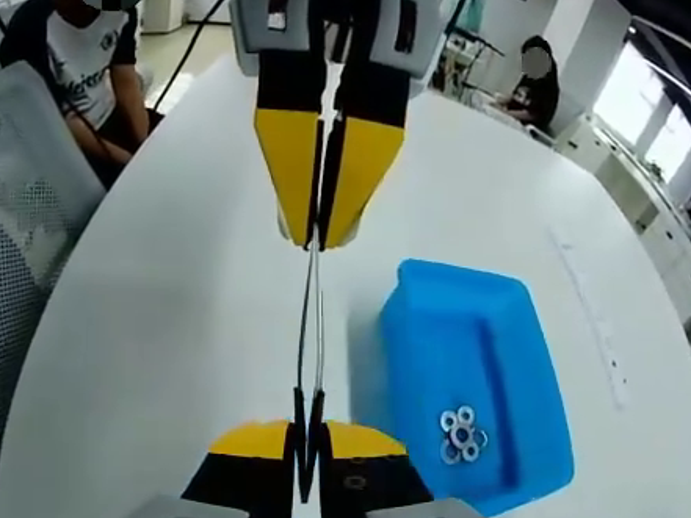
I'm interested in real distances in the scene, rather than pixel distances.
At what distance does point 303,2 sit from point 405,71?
0.144ft

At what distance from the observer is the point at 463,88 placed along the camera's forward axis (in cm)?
210.6

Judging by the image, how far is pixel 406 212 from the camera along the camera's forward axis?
0.351 metres

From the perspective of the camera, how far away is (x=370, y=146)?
105mm

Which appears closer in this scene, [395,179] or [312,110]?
[312,110]

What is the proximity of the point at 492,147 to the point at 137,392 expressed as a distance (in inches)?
26.84

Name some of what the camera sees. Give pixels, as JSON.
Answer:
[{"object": "tweezers", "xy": [309, 321]}]

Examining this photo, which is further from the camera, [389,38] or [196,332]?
[196,332]

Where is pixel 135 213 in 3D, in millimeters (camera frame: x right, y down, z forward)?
(-180, -41, 243)

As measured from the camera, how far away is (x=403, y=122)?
10.5 cm

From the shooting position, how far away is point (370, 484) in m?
0.066

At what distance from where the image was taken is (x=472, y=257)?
1.111 ft

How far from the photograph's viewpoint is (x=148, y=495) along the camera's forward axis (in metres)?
0.122

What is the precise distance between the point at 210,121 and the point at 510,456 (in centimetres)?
47.2

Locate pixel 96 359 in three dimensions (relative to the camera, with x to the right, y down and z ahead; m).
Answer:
(-0.157, 0.063, 0.159)

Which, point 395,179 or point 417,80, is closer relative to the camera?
point 417,80

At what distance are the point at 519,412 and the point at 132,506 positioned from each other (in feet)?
0.891

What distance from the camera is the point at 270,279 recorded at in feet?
0.802
